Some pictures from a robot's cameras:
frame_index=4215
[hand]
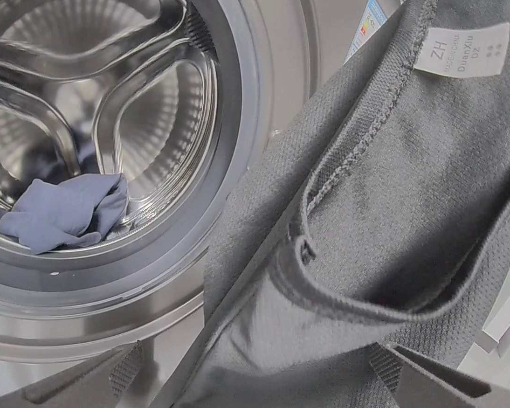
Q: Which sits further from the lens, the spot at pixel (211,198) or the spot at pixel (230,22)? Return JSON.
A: {"estimate": "spot at pixel (211,198)"}
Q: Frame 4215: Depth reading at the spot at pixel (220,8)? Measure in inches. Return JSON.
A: {"estimate_in": 6.0}
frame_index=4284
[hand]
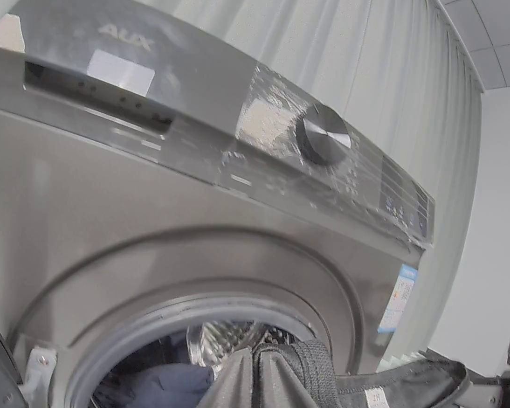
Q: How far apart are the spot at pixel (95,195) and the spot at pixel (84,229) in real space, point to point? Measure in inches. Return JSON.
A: {"estimate_in": 1.1}
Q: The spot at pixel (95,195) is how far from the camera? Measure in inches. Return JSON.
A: {"estimate_in": 6.0}
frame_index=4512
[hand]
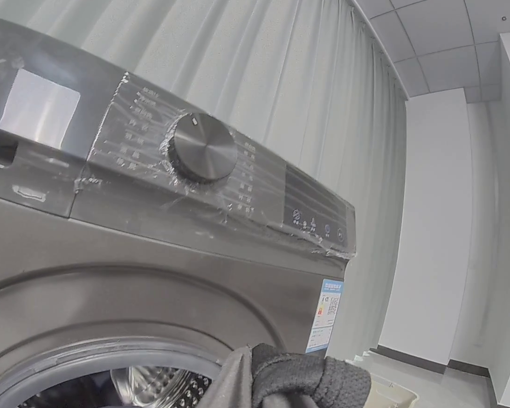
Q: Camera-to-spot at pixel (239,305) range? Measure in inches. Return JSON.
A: {"estimate_in": 9.4}
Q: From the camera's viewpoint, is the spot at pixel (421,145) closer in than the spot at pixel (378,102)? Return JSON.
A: {"estimate": false}
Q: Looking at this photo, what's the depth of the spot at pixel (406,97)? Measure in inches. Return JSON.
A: {"estimate_in": 101.8}
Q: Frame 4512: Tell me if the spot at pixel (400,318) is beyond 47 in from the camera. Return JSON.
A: {"estimate": true}
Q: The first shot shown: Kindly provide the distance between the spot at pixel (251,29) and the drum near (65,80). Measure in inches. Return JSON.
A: {"estimate_in": 12.8}
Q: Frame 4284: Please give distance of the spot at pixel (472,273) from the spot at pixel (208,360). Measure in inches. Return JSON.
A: {"estimate_in": 96.5}
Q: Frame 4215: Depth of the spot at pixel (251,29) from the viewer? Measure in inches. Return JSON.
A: {"estimate_in": 6.9}
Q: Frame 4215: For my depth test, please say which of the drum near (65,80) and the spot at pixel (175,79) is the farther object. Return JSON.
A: {"estimate": "spot at pixel (175,79)"}
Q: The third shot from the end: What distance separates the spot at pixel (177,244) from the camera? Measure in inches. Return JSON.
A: {"estimate_in": 8.8}
